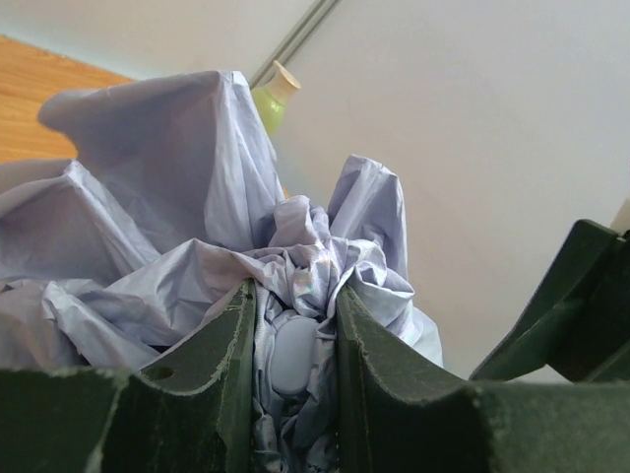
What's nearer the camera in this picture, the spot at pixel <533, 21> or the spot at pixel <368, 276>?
The spot at pixel <368, 276>.

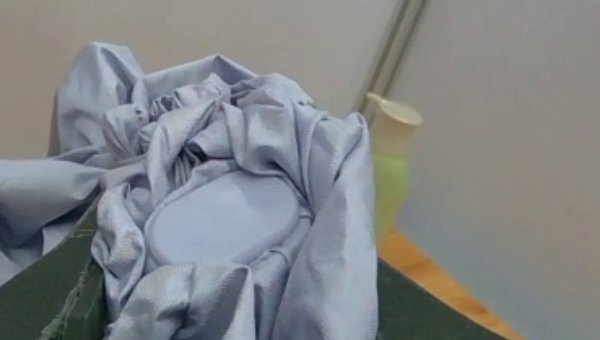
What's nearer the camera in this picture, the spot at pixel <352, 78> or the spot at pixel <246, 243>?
The spot at pixel <246, 243>.

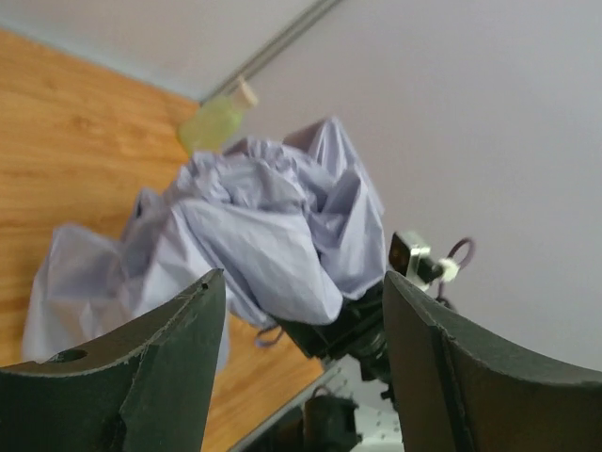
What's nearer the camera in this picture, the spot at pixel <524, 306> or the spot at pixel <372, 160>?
The spot at pixel <524, 306>.

